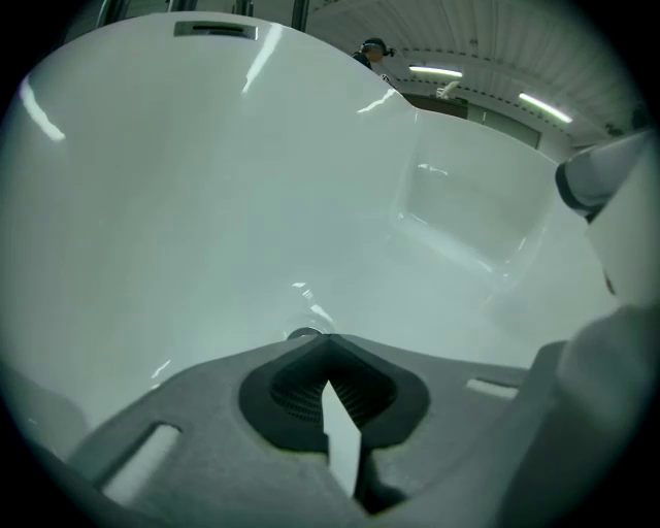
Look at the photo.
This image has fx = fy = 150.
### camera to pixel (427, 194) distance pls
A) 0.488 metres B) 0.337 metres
A

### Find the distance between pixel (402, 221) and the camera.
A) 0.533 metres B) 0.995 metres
A

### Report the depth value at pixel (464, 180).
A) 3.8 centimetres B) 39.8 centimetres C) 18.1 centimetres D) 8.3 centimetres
B

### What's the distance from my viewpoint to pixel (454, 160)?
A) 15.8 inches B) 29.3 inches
A

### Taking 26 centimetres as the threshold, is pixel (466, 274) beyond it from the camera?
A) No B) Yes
B

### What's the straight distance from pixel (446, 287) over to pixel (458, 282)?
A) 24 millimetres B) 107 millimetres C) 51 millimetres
C

